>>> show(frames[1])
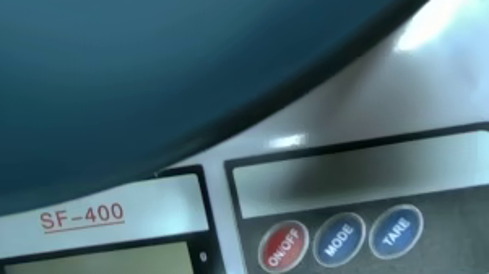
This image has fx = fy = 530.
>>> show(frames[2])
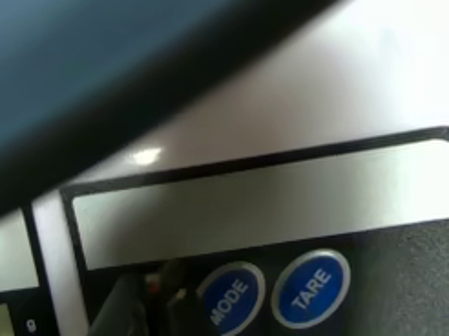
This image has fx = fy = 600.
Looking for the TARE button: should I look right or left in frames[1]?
right
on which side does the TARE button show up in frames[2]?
right
